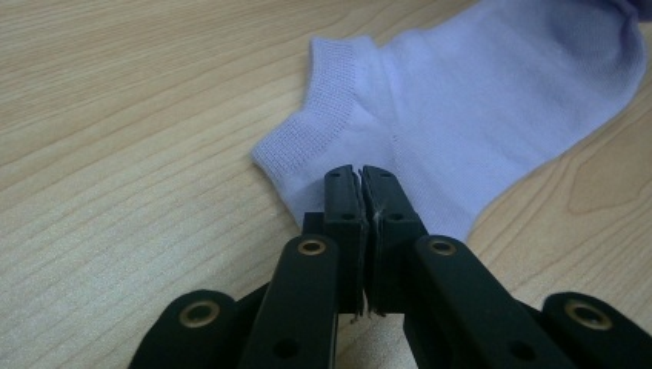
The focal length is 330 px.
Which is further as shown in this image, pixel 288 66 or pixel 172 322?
pixel 288 66

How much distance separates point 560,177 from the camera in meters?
0.130

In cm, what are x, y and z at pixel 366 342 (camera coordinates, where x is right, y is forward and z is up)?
(1.2, 9.4, -4.5)

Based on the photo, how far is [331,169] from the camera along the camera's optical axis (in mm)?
96

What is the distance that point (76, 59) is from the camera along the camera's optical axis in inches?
5.07

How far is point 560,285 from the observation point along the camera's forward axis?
0.109 metres

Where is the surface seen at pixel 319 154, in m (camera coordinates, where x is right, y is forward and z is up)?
(-0.002, 0.101, 0.009)

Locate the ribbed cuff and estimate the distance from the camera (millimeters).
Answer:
(323, 116), 107 millimeters

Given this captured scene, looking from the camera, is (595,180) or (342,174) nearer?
(342,174)

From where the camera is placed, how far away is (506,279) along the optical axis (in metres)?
0.108

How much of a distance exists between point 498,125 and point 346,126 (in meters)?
0.062

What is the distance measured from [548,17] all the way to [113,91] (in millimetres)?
198

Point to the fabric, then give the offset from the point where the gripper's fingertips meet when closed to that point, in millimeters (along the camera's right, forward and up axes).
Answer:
(462, 99), offset (42, 15, 39)

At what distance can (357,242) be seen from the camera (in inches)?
2.94

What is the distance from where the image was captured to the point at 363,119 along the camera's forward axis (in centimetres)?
11.0

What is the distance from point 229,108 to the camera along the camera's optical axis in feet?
0.415

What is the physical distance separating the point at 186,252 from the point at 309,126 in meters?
0.053
